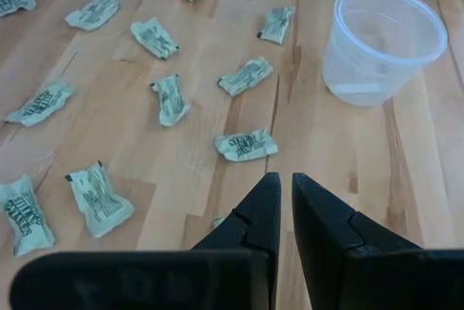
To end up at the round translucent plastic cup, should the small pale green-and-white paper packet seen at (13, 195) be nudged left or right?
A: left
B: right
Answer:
B
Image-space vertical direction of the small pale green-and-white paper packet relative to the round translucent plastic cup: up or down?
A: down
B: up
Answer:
A
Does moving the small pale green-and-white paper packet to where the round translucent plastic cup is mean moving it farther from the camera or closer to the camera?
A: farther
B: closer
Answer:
A
